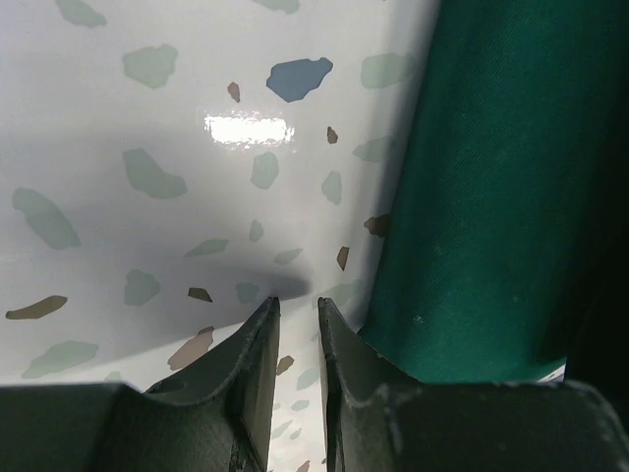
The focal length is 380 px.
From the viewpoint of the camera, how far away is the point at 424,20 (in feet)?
0.374

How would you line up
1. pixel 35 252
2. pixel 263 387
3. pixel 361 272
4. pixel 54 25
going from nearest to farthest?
pixel 54 25 < pixel 35 252 < pixel 263 387 < pixel 361 272

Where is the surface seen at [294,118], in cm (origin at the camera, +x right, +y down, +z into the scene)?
(-0.8, -3.5, 11.1)

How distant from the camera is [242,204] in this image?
0.119 meters

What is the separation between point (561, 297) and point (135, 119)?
0.162 meters

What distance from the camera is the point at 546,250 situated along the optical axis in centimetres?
14.0

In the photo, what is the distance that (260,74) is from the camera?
100mm

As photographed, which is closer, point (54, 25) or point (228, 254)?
point (54, 25)

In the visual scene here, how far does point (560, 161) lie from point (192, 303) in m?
0.131

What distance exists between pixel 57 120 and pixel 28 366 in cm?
7.6

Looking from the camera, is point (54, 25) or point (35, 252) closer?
point (54, 25)

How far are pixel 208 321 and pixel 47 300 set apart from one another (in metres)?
0.050

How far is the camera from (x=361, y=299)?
6.97 inches

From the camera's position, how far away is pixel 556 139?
4.73 inches

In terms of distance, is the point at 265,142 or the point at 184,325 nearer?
the point at 265,142

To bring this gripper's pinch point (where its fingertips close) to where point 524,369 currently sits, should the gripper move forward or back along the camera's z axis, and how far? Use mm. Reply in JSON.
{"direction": "forward", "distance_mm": 23}

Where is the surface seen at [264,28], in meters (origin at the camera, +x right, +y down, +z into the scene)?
(-0.014, -0.052, 0.094)

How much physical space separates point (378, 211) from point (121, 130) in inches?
3.69

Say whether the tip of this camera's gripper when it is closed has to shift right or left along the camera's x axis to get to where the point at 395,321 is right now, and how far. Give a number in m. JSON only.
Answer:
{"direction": "right", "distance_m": 0.040}

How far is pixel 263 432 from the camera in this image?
12.1 centimetres

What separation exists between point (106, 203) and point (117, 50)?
0.122ft

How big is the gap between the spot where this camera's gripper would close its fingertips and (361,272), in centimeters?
3.3

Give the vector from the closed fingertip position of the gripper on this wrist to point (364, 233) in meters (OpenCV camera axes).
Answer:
(0.025, -0.027, 0.006)

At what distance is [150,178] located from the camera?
0.330 feet

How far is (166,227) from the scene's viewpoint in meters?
0.110

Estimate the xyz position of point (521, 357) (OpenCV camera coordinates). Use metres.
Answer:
(0.087, 0.051, 0.165)

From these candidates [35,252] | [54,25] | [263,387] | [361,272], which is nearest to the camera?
[54,25]
